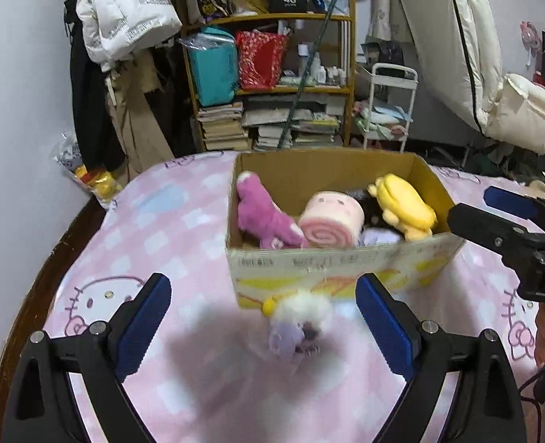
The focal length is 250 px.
closest to lens, the surface at [435, 305] or the surface at [79, 136]	The surface at [435, 305].
the surface at [382, 312] camera range	3.3 inches.
camera-to-surface at [334, 206] distance	11.1 inches.
